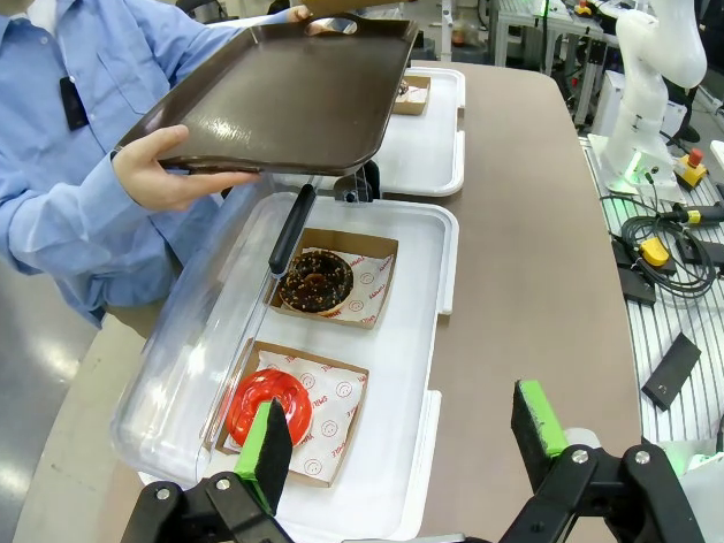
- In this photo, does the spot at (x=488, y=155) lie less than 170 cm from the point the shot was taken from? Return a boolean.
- true
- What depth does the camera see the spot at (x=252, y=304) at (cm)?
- 49.6 cm
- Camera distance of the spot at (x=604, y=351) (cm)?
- 47.9 cm
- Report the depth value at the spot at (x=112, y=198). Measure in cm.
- 34.1 cm
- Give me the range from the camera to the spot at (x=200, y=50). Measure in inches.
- 22.9 in
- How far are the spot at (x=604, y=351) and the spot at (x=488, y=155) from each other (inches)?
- 17.7 in
